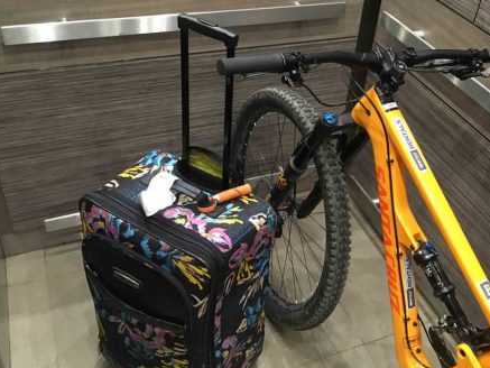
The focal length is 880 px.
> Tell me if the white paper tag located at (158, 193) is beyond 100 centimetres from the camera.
yes
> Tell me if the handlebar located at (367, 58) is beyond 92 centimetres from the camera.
yes
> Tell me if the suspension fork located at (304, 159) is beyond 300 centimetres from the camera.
no
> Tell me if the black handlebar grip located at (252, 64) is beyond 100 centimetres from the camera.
yes
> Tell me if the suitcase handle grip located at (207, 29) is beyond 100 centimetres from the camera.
yes
